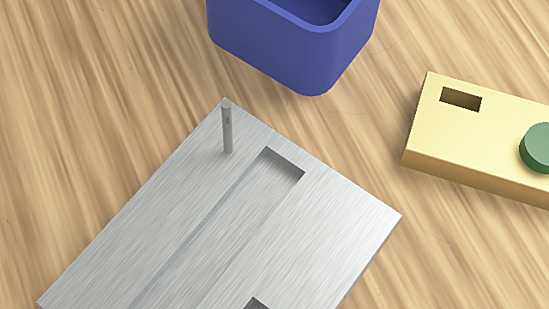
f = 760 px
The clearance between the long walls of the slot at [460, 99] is 1 centimetre.
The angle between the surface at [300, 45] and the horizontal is 90°.
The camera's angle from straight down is 27°.
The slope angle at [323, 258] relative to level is 0°.
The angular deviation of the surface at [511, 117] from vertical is 90°.
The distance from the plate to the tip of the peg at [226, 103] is 5 centimetres.
